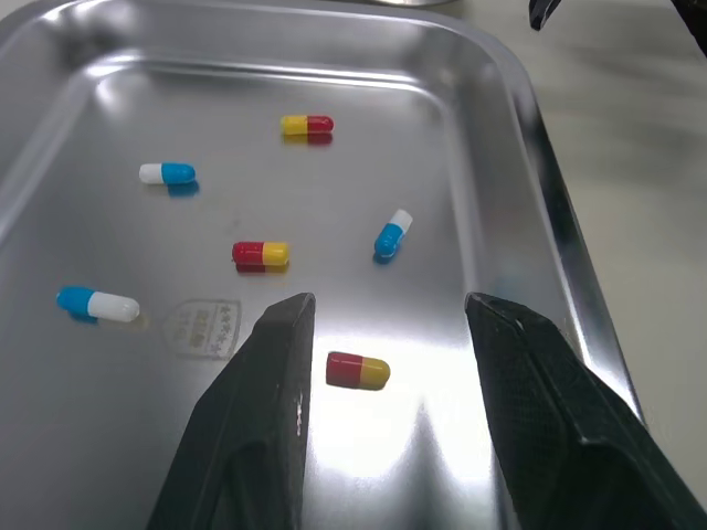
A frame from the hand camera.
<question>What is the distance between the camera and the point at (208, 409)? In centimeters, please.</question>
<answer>Roughly 6.5 centimeters.</answer>
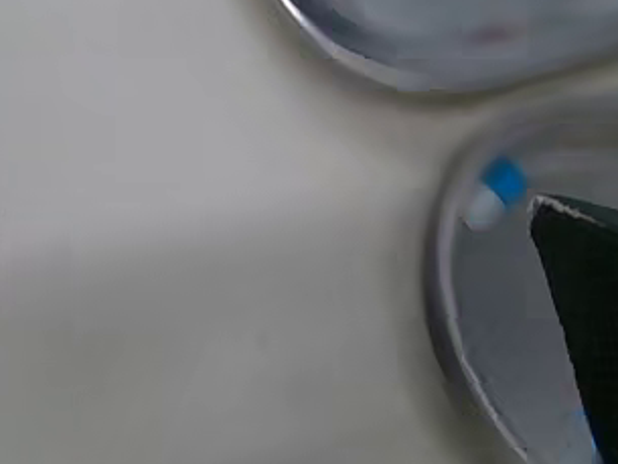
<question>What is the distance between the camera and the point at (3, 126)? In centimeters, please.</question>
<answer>Roughly 20.1 centimeters.</answer>
